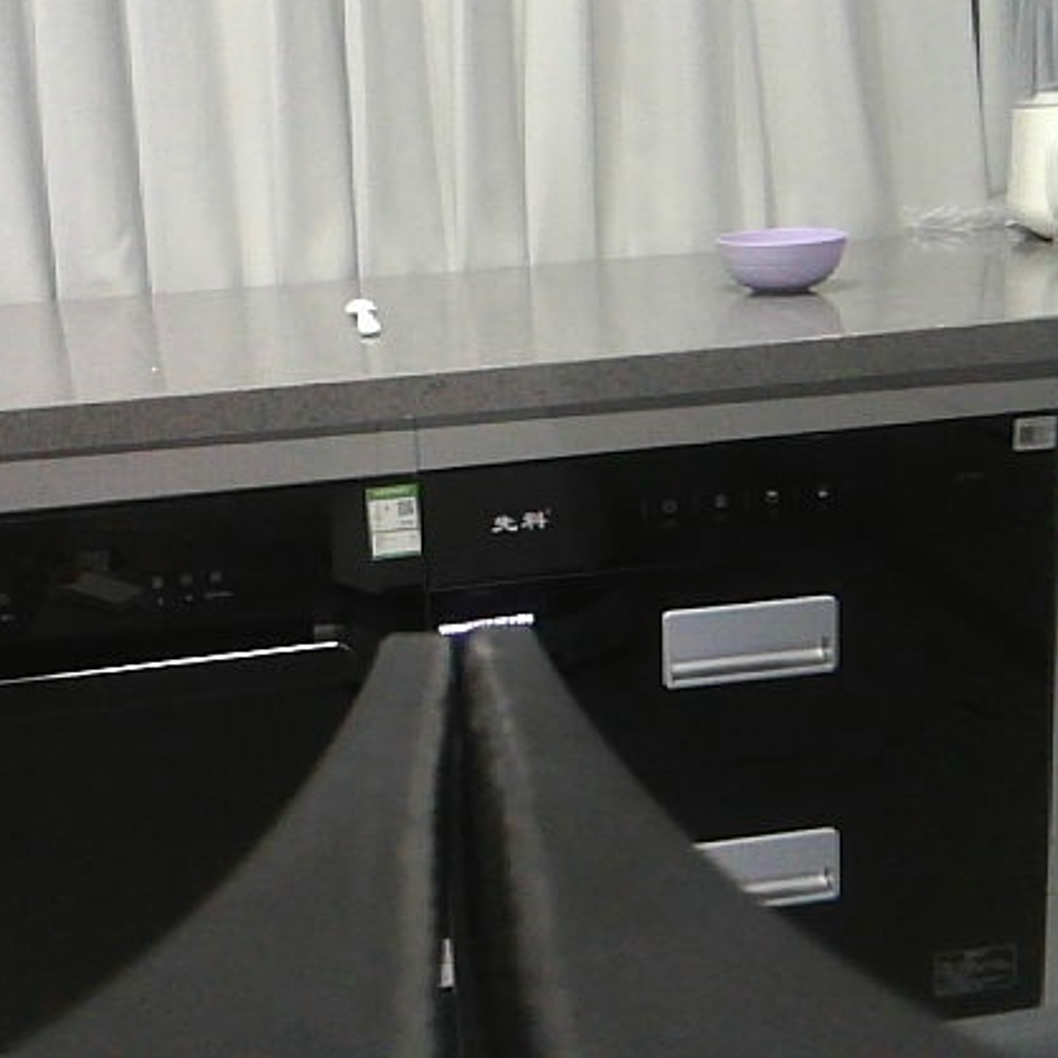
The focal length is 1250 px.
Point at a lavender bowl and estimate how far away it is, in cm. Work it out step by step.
Pixel: (772, 260)
Endpoints: (726, 261), (838, 261)
Apparent size = 838 - 726 = 112 px
Actual size ~ 10.9 cm
Distance = focal length * actual size / apparent size = 1250 * 10.9 / 112 = 121.7 cm
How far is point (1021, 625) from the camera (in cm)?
111.6
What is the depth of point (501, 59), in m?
1.645
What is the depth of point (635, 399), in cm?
103.6
